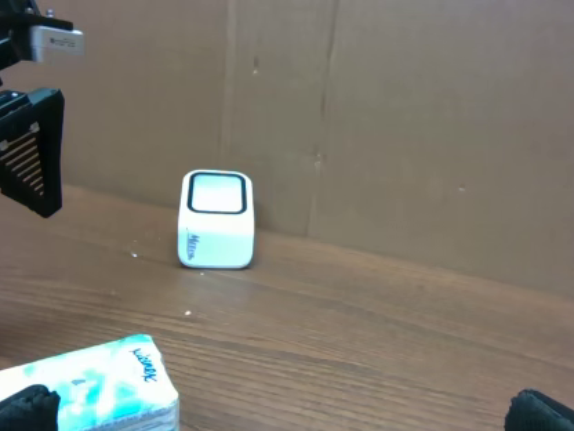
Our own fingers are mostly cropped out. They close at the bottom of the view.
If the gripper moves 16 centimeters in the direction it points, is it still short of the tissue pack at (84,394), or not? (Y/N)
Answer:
N
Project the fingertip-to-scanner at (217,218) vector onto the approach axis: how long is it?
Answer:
42.2 centimeters
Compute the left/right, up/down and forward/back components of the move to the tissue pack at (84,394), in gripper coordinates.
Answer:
left 9.3 centimeters; down 7.0 centimeters; forward 7.9 centimeters
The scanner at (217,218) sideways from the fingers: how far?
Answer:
left 9.3 centimeters
